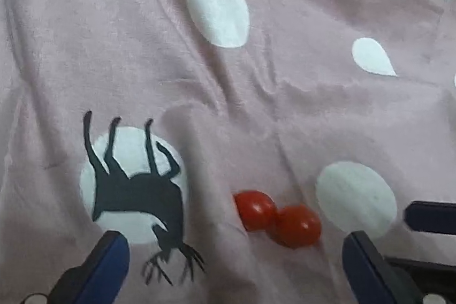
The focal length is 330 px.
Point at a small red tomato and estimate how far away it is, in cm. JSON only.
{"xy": [256, 209], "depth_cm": 19.4}
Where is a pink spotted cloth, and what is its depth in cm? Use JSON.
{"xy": [333, 22], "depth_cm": 32.0}
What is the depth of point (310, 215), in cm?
19.7
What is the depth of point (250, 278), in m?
0.15
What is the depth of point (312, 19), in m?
0.30
